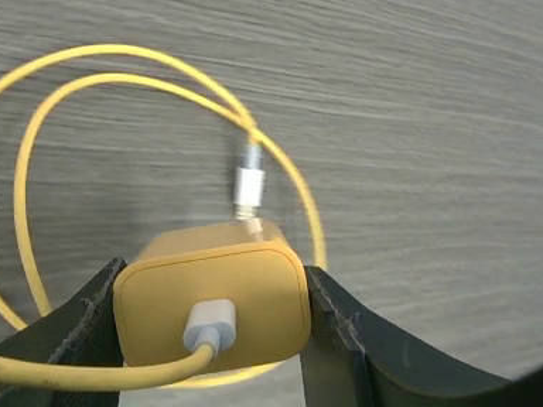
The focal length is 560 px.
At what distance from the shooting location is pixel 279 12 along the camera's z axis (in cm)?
24.3

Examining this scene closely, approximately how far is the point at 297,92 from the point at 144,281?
14.8 centimetres

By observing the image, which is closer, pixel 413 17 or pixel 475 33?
pixel 413 17

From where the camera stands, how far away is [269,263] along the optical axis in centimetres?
12.0

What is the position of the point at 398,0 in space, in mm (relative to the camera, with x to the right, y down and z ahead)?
(65, -104, 290)

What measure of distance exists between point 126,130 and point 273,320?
0.105m

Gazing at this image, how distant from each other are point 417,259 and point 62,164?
0.582 ft

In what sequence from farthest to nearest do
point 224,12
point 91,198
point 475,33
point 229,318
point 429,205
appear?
point 475,33 > point 429,205 > point 224,12 > point 91,198 > point 229,318

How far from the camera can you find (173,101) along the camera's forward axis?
20.8 cm

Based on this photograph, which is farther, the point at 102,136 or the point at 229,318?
the point at 102,136

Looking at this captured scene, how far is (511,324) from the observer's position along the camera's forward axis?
1.052ft

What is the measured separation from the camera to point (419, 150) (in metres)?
0.289

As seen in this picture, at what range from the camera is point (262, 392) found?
8.62 inches

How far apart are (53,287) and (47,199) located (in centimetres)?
2.9

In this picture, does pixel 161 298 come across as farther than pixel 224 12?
No

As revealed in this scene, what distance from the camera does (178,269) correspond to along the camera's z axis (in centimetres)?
11.8

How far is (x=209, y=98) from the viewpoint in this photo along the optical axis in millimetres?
218

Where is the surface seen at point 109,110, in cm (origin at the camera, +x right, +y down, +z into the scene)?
(-5.7, -3.3, 19.3)

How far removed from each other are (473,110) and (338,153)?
108 millimetres

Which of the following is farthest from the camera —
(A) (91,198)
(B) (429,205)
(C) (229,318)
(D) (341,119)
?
(B) (429,205)

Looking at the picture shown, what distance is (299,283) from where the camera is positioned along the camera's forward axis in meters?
0.121

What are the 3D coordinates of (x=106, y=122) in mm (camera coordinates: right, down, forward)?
(-58, -29, 192)

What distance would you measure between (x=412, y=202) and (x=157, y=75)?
14.4 cm
